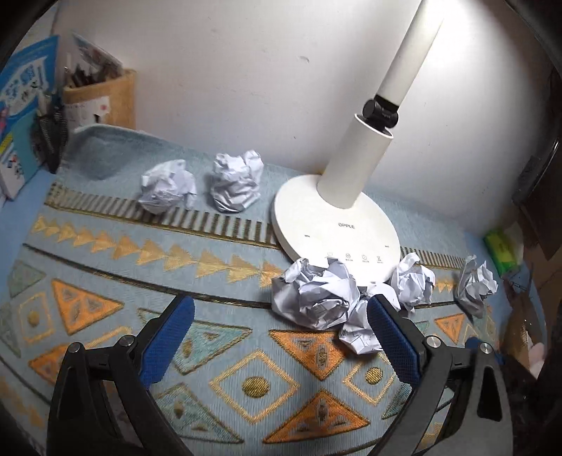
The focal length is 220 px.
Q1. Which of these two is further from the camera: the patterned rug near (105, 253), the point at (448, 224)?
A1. point at (448, 224)

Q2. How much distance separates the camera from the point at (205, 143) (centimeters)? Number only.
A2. 25.1

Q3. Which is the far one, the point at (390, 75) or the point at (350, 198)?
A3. point at (350, 198)

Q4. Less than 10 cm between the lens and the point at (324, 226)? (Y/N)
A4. N

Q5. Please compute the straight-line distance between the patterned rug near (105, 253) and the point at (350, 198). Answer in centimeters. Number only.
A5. 25.3

